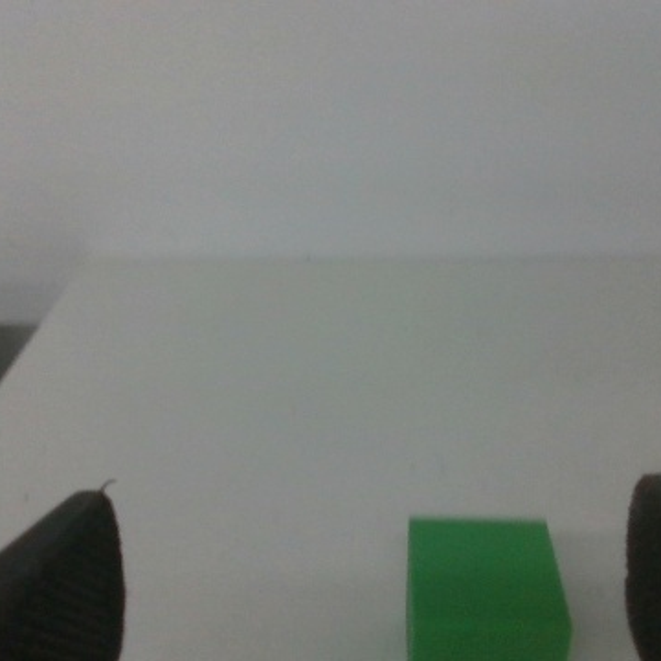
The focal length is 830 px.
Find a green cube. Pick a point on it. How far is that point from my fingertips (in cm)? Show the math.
Where the fingertips would meet: at (374, 547), depth: about 11.9 cm
Green cube: at (487, 606), depth: about 27.8 cm
Ahead = object depth - fingertip depth = 27.8 - 11.9 = 15.9 cm
Right of the fingertips: about 4.3 cm
Down from the fingertips: about 6.1 cm
Straight-line distance = sqrt(ahead^2 + right^2 + down^2) = sqrt(15.9^2 + 4.3^2 + 6.1^2) = 17.6 cm
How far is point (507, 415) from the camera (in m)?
0.463
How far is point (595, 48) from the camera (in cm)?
57.9
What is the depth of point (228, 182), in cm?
62.4
